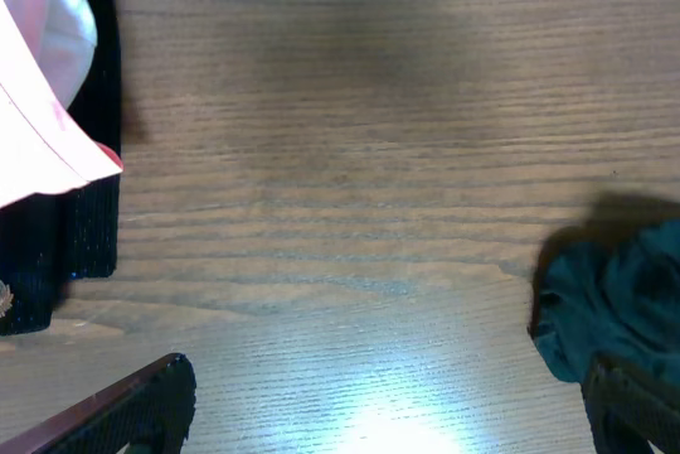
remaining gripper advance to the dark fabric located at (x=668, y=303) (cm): 13.7
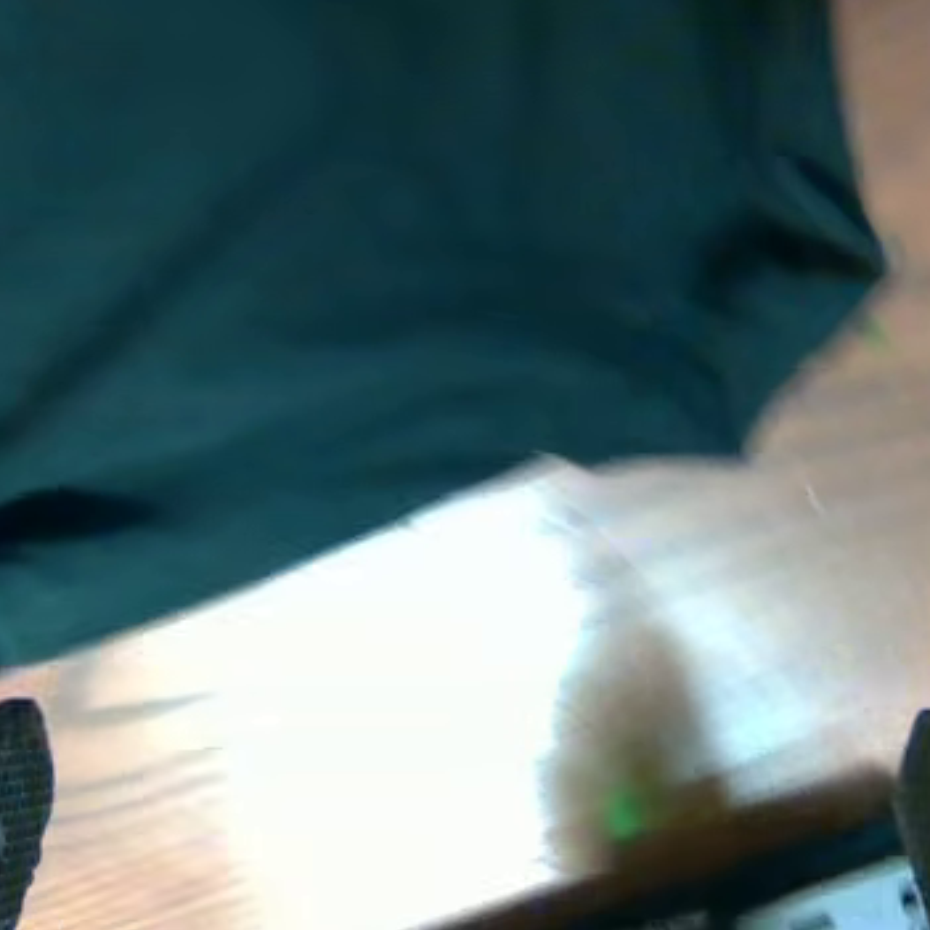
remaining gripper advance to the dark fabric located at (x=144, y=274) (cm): 18.4
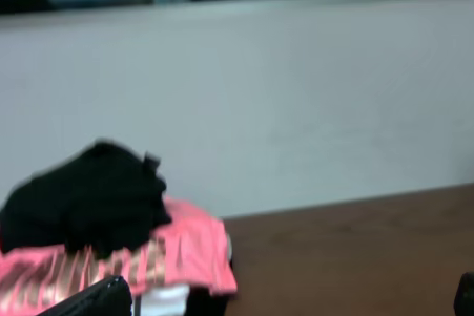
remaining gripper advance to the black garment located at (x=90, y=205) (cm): 20.7
